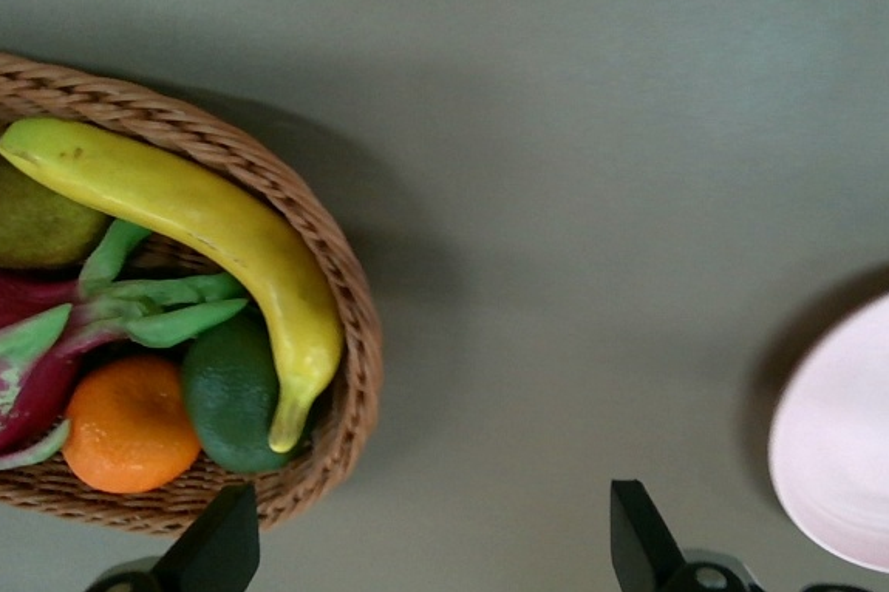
How far off is the pink plate at (866,442) from the hand's fingertips?
0.312 metres

Is the banana at (110,172) found on the right side of the jaws from the camera's view?
no

Looking at the image, is the wicker basket at (14,87) situated on the gripper's left or right?
left

Am I supposed to move up or down in my camera frame to point at the banana at (110,172)?
up

What is the forward (approach-axis) distance from the jaw tips to the banana at (110,172)?
0.117 metres

How far ahead of the fingertips, along the gripper's axis, is the wicker basket at (14,87)?
0.114 metres

